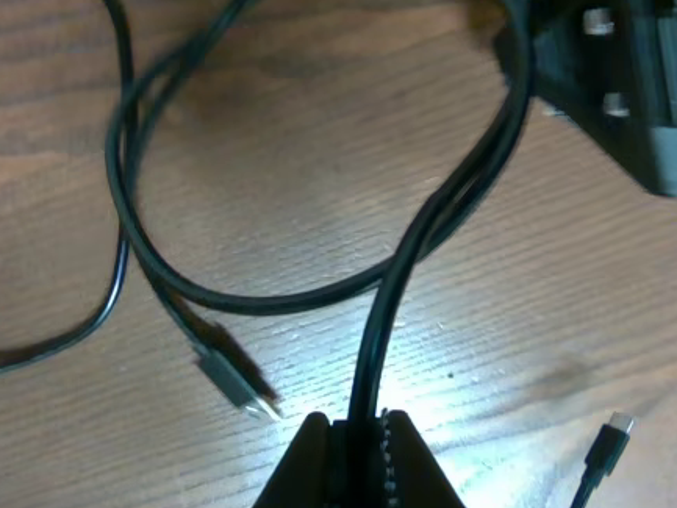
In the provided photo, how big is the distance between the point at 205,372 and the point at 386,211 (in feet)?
0.32

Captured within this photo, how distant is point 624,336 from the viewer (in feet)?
0.72

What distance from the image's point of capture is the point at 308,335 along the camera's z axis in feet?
0.69

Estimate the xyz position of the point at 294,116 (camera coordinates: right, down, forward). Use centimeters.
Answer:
(-1.7, -5.3, 19.7)

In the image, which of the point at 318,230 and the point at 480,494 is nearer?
the point at 318,230

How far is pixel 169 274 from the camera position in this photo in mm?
200

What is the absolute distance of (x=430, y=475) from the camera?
0.07 m

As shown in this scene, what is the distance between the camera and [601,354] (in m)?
0.22

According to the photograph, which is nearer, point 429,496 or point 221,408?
point 429,496

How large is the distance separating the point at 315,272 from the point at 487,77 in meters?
0.10

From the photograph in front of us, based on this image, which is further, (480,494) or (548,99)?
(480,494)

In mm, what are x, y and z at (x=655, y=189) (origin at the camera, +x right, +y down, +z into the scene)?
(80, -16, 124)

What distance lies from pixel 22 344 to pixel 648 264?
261mm

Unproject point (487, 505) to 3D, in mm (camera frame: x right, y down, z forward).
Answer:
(68, 115, 227)

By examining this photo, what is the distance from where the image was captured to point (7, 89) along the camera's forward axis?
189 millimetres

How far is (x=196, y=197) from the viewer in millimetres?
199

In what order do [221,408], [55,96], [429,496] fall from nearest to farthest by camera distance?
1. [429,496]
2. [55,96]
3. [221,408]

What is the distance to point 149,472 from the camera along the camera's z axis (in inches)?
8.38

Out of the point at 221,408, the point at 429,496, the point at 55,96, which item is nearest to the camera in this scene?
the point at 429,496

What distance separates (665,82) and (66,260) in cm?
20.2

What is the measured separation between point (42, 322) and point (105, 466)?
6.5 centimetres

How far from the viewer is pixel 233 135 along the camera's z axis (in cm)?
19.6

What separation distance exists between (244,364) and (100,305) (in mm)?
61
